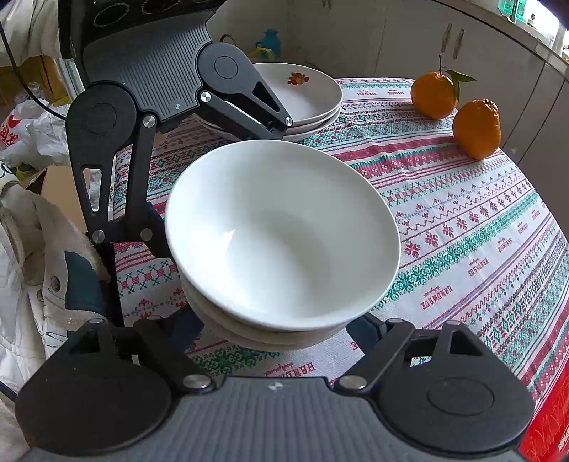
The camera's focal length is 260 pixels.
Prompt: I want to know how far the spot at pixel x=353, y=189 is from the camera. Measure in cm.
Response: The spot at pixel x=353, y=189 sits about 13.6 cm away.

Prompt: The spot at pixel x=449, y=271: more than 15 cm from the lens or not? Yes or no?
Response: Yes

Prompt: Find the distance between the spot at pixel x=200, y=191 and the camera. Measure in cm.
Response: Close to 11.9 cm.

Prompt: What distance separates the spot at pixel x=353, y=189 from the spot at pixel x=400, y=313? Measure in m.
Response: Estimated: 0.111 m.

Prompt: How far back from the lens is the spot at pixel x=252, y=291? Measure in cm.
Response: Around 12.7 cm.

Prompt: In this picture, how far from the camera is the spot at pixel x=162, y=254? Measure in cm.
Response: Somewhere near 14.1 cm.

